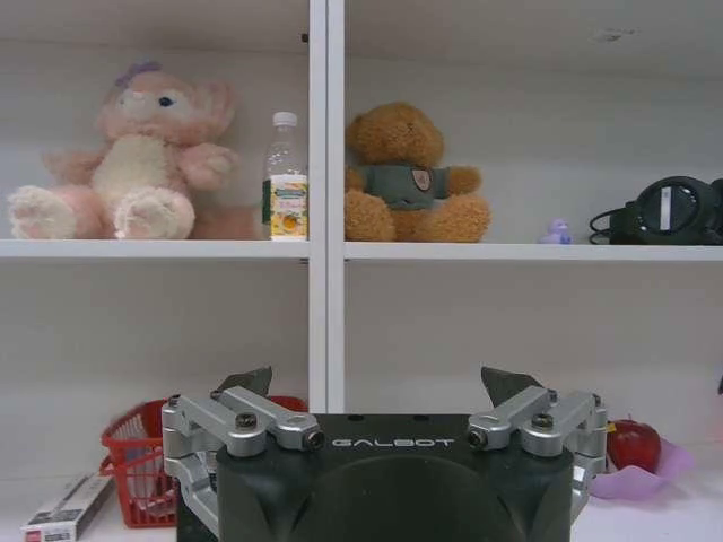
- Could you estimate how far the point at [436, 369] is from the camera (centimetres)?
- 74.4 cm or so.
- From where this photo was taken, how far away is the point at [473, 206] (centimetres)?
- I'd estimate 53.9 cm.
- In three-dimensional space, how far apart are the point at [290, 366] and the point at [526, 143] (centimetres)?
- Somewhere around 55.0 cm.
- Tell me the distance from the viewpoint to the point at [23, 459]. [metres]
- Depth: 0.666 m.
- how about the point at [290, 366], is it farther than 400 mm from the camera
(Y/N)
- Y
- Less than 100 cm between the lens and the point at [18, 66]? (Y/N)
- Y
